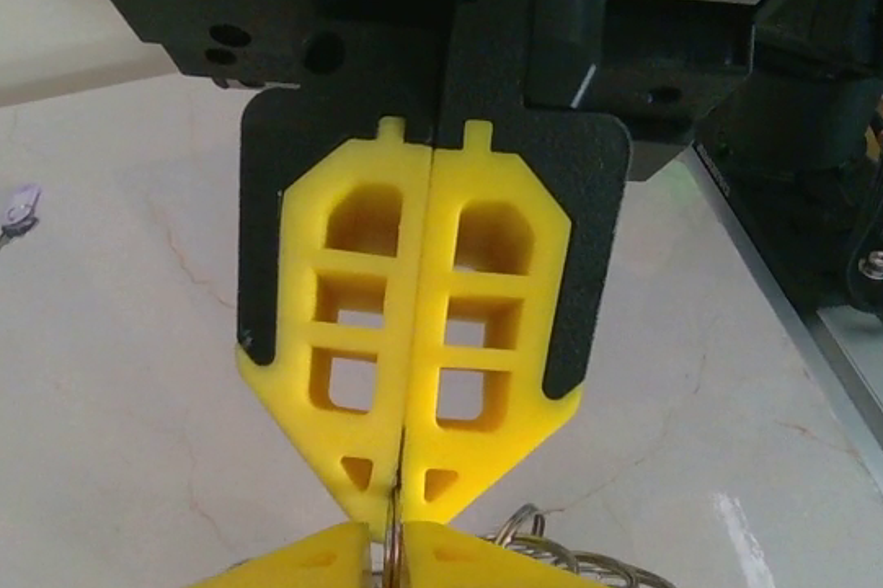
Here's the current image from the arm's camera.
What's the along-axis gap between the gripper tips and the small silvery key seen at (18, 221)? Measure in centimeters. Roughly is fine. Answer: 36 cm
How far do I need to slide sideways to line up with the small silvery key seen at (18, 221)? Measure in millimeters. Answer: 254 mm to the left
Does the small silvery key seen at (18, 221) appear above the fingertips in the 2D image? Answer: yes
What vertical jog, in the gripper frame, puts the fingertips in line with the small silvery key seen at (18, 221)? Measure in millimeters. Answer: 64 mm down
